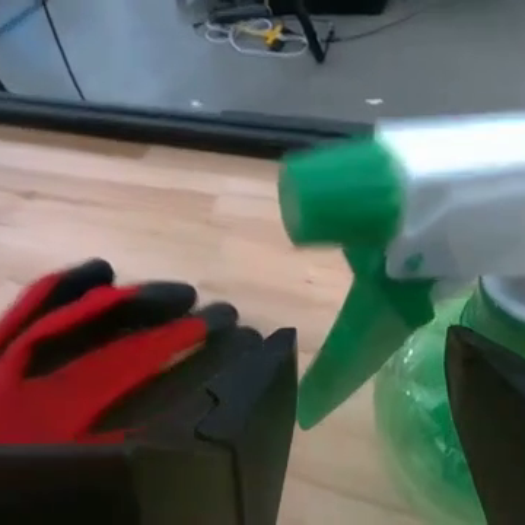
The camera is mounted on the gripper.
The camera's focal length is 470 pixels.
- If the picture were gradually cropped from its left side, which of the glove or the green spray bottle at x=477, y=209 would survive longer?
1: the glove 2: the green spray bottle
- 2
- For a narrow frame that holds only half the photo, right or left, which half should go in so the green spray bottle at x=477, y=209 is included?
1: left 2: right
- 2
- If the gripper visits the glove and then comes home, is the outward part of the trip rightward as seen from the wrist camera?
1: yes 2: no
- 2
